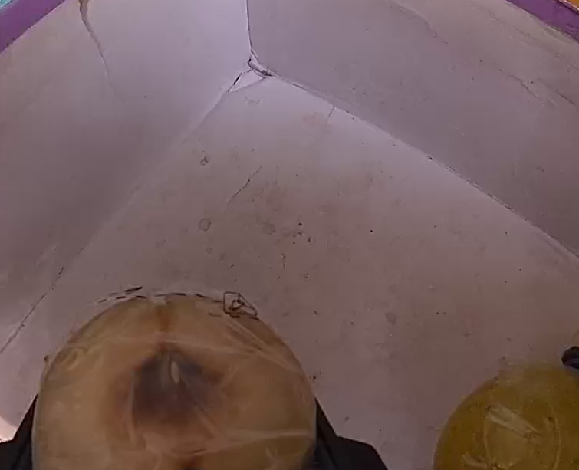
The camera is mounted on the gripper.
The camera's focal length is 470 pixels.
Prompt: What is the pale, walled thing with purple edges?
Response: It looks like a box seen from inside.

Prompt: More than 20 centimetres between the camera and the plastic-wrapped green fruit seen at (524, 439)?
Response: No.

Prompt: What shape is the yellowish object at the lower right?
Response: It is round.

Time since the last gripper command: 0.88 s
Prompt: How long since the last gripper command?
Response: 0.88 s

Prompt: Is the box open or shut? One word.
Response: Open

